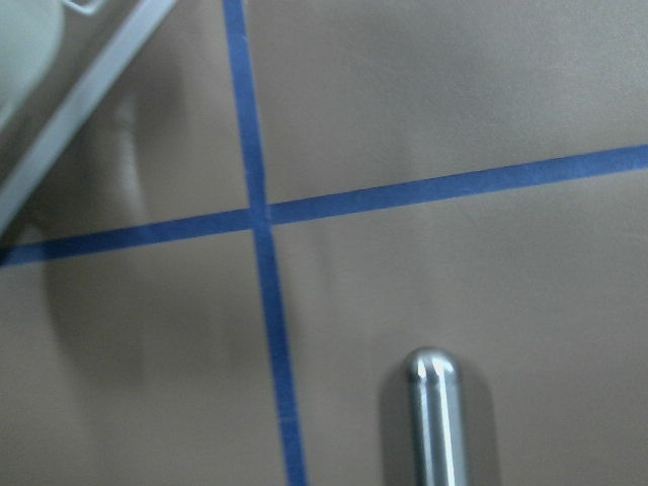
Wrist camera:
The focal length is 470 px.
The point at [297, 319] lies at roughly 0.213 metres from the camera.
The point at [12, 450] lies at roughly 0.238 metres from the camera.
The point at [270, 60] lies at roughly 0.218 metres from the camera.
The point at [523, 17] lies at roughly 0.198 metres from the camera.
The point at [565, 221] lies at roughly 0.193 metres from the camera.
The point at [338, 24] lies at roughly 0.213 metres from the camera.
